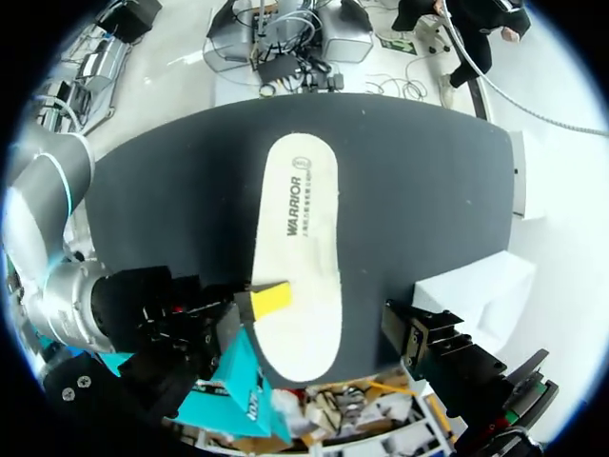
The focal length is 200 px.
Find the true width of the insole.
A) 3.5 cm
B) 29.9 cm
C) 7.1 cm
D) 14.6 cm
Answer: C)
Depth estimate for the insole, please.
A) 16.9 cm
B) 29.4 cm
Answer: A)
